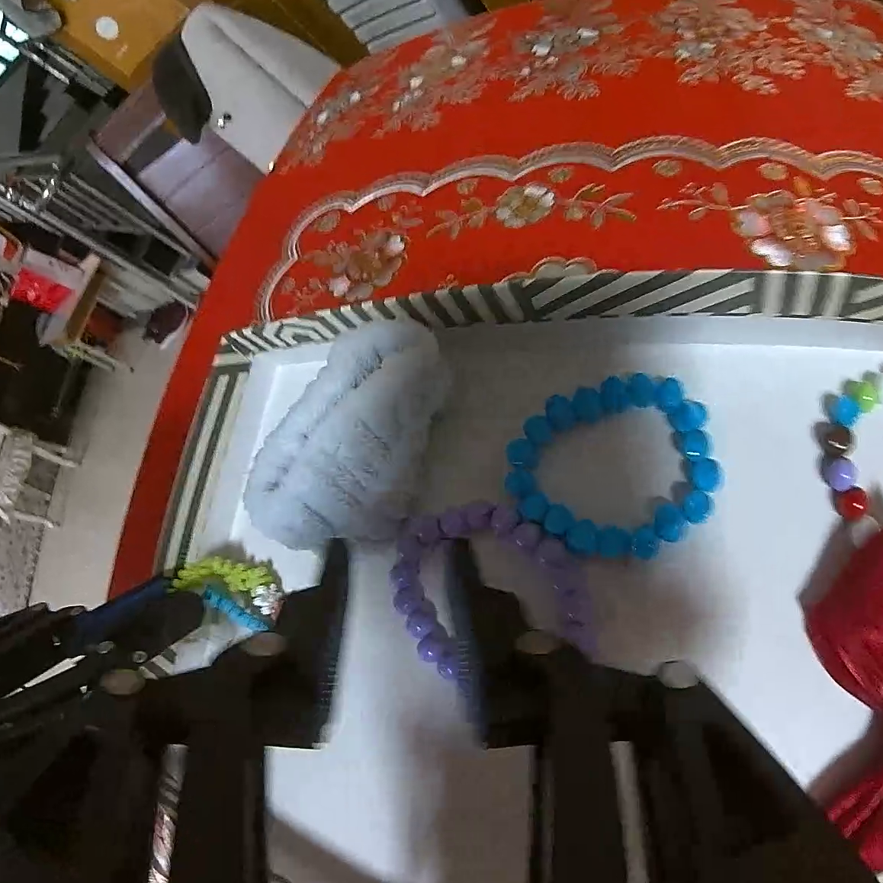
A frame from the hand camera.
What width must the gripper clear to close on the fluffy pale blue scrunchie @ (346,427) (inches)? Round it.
2 in.

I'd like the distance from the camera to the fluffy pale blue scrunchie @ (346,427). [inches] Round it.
5 in.

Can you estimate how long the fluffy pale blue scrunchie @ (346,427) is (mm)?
78 mm.

